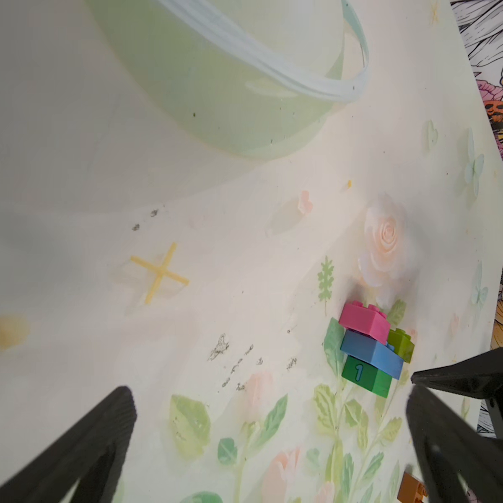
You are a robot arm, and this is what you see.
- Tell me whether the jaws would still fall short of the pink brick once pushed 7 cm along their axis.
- Yes
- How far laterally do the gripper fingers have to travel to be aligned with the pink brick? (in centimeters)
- Right: 7.8 cm
